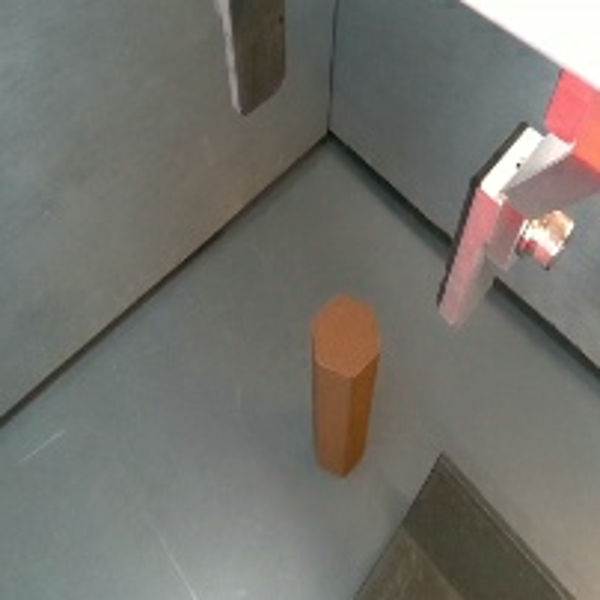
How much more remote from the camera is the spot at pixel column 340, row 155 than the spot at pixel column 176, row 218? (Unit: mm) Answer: 59 mm
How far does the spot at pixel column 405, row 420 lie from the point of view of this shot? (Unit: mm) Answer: 298 mm
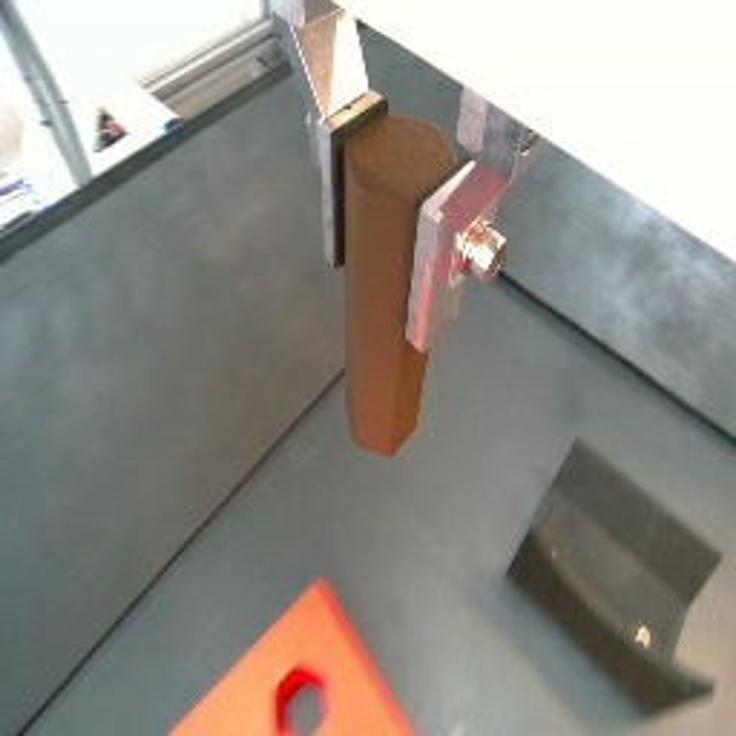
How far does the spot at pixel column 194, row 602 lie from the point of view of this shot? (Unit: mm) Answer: 363 mm
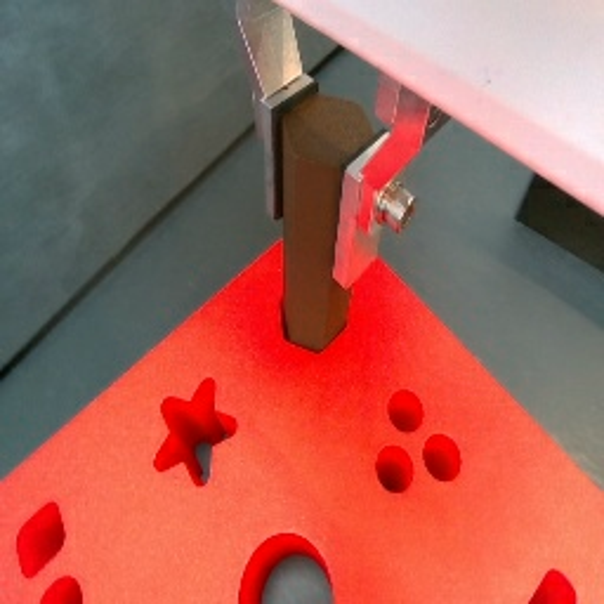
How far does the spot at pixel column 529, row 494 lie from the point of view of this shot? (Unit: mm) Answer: 142 mm
